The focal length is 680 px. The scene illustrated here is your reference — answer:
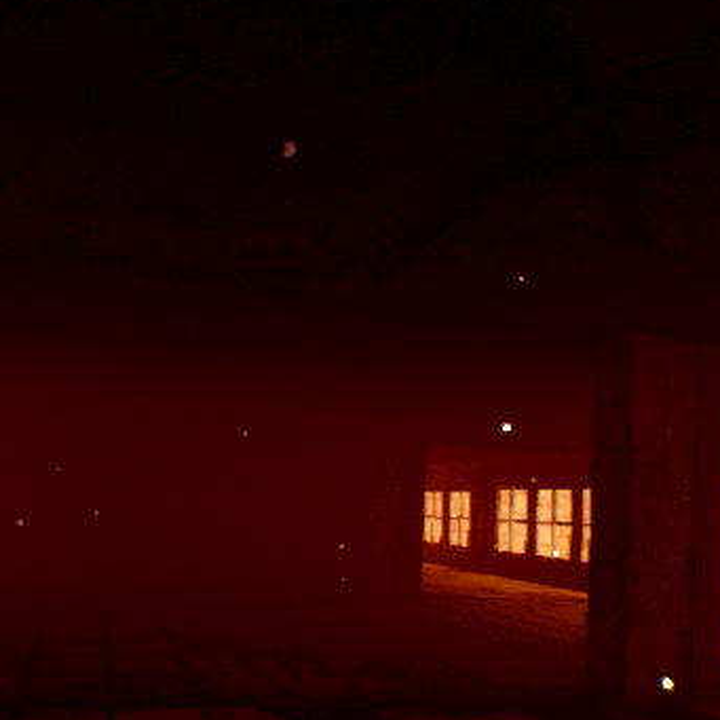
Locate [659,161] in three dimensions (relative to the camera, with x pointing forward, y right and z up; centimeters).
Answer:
(301, 114, 74)

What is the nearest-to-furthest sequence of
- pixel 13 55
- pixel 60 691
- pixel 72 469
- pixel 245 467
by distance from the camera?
pixel 13 55, pixel 60 691, pixel 72 469, pixel 245 467

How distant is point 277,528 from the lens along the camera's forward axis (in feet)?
29.9

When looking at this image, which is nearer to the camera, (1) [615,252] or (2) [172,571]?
(1) [615,252]

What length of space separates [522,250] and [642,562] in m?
2.67

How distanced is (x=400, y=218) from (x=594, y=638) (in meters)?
3.60

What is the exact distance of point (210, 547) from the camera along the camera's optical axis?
8.70 m

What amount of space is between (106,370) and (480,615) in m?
5.48

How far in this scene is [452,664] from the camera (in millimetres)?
5445

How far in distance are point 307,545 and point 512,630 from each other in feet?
9.97

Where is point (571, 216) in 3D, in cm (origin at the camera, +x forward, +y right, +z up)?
(346, 95, 62)

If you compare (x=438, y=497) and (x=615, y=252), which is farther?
(x=438, y=497)

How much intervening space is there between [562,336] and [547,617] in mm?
4768

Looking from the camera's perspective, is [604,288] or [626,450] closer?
[604,288]

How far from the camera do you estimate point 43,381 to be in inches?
316

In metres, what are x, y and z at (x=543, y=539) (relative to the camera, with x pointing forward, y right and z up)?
(45.67, 12.05, -12.21)

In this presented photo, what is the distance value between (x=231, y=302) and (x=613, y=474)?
3.12 m

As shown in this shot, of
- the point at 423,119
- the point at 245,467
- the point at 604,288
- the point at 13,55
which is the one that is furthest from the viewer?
the point at 245,467

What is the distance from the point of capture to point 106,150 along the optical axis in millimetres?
3006

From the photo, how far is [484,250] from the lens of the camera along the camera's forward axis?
3937mm

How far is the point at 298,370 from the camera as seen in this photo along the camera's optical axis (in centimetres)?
701

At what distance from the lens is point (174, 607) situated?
24.1 feet

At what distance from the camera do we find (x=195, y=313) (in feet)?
16.7
